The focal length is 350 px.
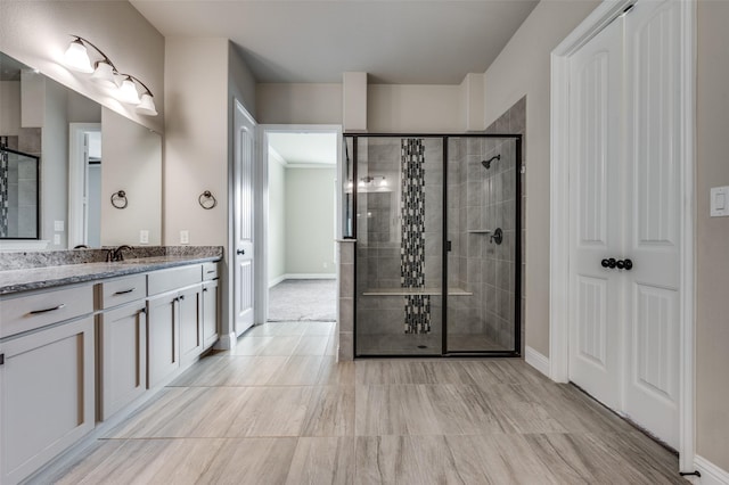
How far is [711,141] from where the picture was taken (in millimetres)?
1358

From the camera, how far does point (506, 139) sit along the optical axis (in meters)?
3.04

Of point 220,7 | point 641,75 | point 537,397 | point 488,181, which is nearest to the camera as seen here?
point 641,75

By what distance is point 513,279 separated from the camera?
3.00 m

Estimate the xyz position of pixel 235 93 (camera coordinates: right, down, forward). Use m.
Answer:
(-1.24, -1.43, 3.35)

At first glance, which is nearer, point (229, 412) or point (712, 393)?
point (712, 393)

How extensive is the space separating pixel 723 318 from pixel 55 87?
3519mm

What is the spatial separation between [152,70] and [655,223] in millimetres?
3760

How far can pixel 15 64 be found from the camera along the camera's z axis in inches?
72.9

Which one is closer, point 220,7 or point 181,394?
point 181,394

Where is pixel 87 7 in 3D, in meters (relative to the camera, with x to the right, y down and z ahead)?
(-1.84, -1.56, 2.31)

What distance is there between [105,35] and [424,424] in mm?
3329

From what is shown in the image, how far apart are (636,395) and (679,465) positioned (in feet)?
1.27

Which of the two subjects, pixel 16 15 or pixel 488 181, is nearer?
pixel 16 15

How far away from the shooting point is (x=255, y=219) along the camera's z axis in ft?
13.2

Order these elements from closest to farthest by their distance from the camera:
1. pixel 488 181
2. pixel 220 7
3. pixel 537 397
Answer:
pixel 537 397 < pixel 220 7 < pixel 488 181

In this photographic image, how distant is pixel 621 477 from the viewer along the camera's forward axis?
1.46m

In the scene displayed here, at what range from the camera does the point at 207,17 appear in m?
2.85

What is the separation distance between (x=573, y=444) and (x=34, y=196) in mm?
3093

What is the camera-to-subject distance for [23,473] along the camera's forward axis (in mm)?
1293

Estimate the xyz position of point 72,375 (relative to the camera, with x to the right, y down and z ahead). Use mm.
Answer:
(-1283, 583, 1528)

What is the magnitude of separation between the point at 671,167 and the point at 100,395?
2.93 metres

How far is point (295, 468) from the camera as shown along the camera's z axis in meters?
1.53
